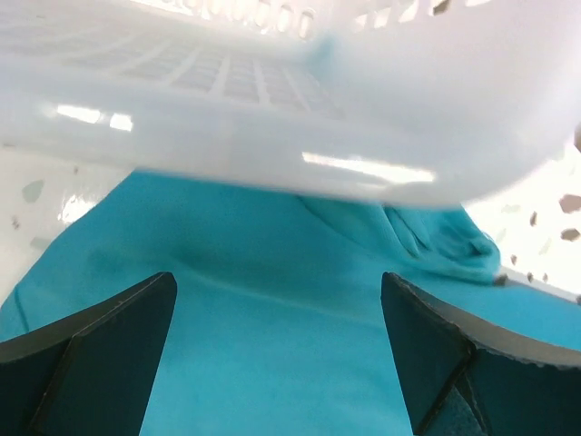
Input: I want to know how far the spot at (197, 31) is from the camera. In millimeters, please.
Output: Around 146 mm.
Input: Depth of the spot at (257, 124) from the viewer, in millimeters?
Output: Around 64 mm.
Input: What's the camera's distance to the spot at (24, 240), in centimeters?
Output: Around 16.0 cm.
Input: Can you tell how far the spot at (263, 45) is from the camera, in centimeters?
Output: Around 15.2 cm.
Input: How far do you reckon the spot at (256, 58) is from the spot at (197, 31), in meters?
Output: Around 0.026 m.
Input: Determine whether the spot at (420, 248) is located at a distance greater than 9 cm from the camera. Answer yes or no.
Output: Yes.
